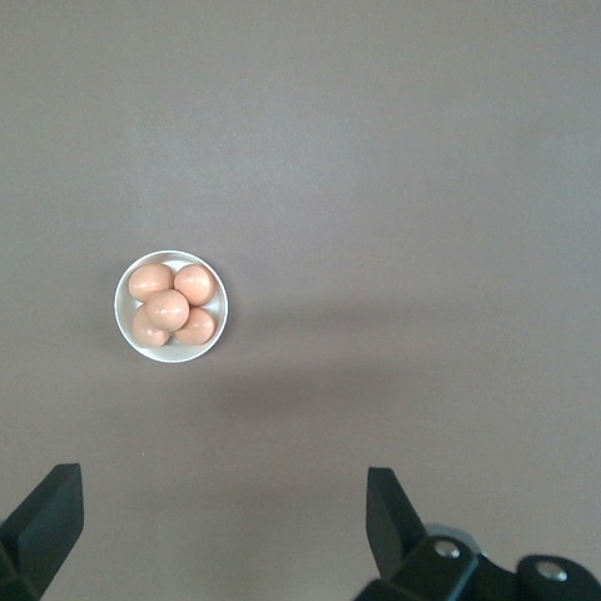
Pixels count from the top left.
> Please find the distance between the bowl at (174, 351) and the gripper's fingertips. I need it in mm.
371
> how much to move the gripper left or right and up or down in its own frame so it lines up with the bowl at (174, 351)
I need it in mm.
left by 81, down by 35
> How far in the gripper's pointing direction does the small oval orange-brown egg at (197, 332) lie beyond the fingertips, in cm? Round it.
35
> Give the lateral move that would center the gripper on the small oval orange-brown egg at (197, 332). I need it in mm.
left by 55
